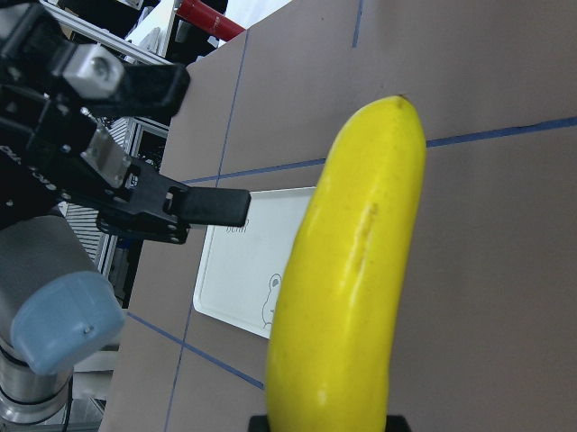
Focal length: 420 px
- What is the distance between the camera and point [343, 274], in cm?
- 13.1 cm.
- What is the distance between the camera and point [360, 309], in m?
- 0.128 m.
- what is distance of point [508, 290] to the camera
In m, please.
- 0.444 m.
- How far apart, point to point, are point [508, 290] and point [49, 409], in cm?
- 49.9 cm.
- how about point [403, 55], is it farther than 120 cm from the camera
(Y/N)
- N.
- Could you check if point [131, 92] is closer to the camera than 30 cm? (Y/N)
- Y.
